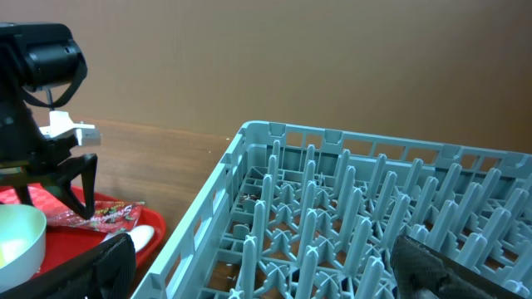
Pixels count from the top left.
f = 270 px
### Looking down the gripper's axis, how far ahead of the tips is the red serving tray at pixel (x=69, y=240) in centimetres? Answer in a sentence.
In the gripper's forward direction, the gap from the tips to the red serving tray measures 17.4 cm.

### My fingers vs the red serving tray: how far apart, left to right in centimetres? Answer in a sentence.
The side offset from the fingertips to the red serving tray works out to 23.6 cm left.

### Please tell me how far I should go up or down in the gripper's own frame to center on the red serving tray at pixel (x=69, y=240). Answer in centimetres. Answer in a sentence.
The gripper's vertical error to the red serving tray at pixel (x=69, y=240), expressed in its own frame, is 16.4 cm down.

